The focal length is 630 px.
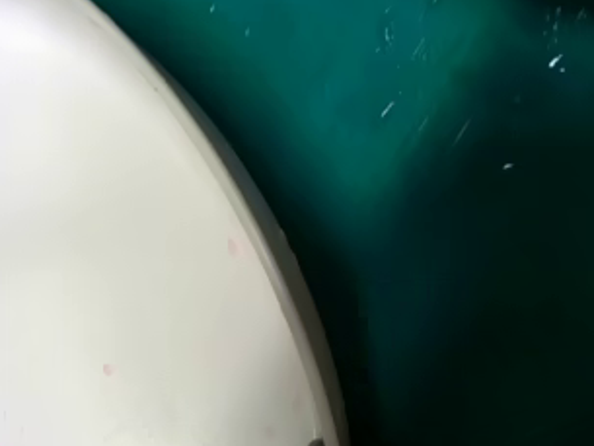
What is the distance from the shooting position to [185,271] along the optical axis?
105 millimetres

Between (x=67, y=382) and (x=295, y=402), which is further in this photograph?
(x=67, y=382)

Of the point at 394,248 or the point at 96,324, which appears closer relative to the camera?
the point at 394,248

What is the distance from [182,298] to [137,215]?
0.052ft

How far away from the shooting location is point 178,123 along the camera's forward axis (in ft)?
0.33

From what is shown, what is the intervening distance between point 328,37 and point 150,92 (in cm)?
3.0

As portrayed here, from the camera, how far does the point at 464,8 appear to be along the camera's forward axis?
0.08m

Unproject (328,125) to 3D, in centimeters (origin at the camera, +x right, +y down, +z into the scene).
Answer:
(0.5, -1.4, 9.4)

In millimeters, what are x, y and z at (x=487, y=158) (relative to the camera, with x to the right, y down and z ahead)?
(26, -9, 84)

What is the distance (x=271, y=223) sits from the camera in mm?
98

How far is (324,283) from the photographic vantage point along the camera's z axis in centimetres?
9.7

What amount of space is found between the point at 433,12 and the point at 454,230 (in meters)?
0.03

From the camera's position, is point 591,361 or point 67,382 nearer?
point 591,361

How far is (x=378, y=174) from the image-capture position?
0.09m

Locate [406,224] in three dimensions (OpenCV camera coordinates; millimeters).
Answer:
(16, 0, 91)

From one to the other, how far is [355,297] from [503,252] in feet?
0.08

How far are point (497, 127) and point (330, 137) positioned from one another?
0.96 inches

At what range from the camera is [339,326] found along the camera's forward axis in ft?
0.32

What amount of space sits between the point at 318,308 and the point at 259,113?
31mm

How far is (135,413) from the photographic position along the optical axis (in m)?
0.11

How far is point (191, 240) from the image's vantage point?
103 mm
